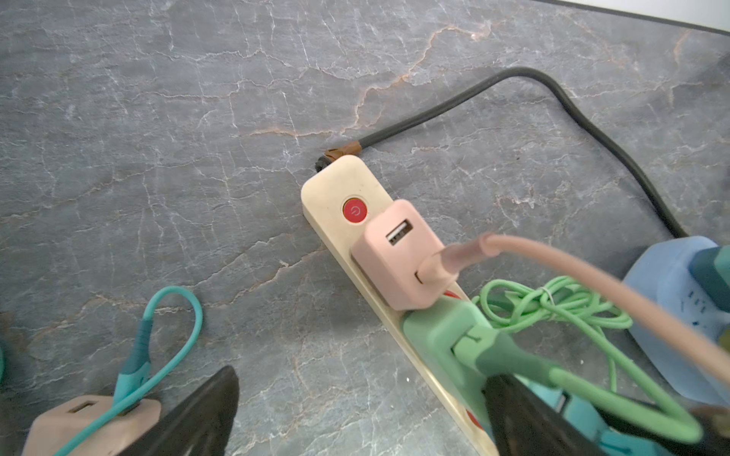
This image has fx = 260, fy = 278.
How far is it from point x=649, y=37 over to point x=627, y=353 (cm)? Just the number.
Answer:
35.8
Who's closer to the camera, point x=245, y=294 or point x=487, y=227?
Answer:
point x=245, y=294
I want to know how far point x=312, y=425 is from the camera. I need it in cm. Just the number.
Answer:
14.9
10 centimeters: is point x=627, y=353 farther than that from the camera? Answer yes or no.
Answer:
yes
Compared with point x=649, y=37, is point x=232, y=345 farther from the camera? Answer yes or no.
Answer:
no
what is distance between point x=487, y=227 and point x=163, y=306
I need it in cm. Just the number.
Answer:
22.7
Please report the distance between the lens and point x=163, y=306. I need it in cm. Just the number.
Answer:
14.9
